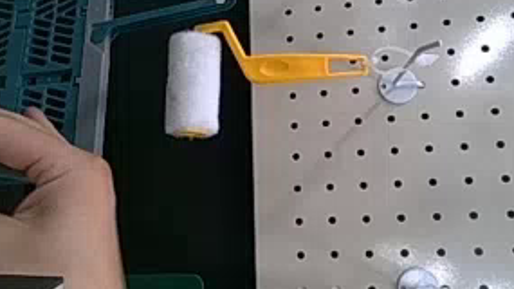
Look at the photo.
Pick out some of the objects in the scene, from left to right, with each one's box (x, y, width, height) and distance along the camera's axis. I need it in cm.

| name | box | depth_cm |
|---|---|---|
| yellow handled paint roller | [166, 22, 204, 117] | 30.2 |
| metal pegboard hook | [379, 40, 63, 65] | 34.8 |

